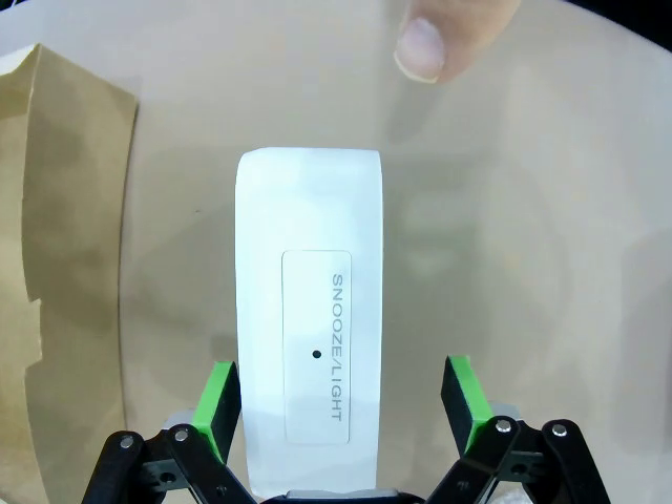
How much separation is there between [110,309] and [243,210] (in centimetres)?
13.0

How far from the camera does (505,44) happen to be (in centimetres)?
17.6

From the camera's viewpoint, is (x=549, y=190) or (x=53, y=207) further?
(x=549, y=190)

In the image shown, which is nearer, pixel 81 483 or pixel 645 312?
pixel 81 483

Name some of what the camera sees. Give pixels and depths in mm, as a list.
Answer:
- unwrapped clock (309, 315): 116 mm

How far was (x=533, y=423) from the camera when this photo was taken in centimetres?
18.5

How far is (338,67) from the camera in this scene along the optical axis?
0.599 ft

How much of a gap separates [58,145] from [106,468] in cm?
13.3

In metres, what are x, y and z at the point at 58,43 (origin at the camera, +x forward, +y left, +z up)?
(0.192, 0.203, 0.158)

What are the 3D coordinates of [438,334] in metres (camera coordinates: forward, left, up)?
(0.186, -0.051, -0.037)

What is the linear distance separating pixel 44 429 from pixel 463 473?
0.175 meters

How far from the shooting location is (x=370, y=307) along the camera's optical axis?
0.380 feet

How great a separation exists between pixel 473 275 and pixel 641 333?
0.405ft

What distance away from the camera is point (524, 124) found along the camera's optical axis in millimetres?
178

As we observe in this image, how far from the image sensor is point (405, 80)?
7.12 inches

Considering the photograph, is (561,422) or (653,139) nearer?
(561,422)

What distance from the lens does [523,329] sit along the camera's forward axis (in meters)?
0.183

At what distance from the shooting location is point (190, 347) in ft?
0.642
